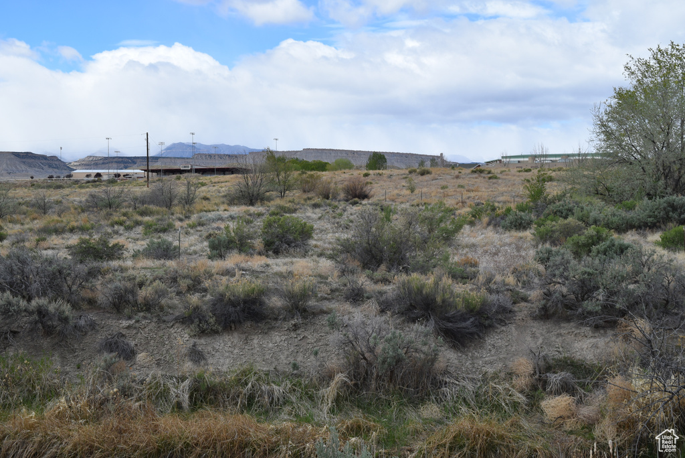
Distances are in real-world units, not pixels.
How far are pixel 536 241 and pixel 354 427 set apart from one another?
11.2m

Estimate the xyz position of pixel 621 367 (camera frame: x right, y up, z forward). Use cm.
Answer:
(369, -184, 585)

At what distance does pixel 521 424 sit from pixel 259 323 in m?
4.43

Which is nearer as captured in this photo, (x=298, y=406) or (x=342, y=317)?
(x=298, y=406)

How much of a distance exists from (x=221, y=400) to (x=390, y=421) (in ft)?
7.53

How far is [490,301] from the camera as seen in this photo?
26.0ft

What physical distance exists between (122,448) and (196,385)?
143 cm

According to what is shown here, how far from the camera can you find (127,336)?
723 cm

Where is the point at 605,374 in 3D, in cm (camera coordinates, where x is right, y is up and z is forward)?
(356, -197, 597)

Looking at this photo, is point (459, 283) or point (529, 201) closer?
point (459, 283)

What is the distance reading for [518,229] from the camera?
1694 cm

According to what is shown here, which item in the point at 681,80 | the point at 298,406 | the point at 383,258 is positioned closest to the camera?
the point at 298,406

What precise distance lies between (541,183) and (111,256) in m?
19.2

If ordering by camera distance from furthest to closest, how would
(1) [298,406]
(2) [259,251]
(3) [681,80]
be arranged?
(3) [681,80] → (2) [259,251] → (1) [298,406]

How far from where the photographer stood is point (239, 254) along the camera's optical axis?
12.9m

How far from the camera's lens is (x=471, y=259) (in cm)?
1238

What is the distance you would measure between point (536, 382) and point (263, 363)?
3938 mm

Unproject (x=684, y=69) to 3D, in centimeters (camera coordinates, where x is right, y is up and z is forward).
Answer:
(1461, 681, 1886)

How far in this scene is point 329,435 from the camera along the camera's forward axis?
4.92m

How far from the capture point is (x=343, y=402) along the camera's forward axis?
19.6 ft

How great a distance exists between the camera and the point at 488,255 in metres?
13.6

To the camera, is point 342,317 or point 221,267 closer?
point 342,317

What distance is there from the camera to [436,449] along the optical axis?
4.76 metres
